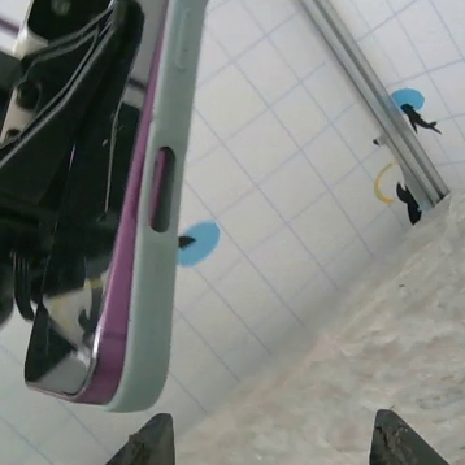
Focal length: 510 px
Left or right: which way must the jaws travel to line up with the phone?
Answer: Left.
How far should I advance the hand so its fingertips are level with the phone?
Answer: Approx. 2.0 cm.
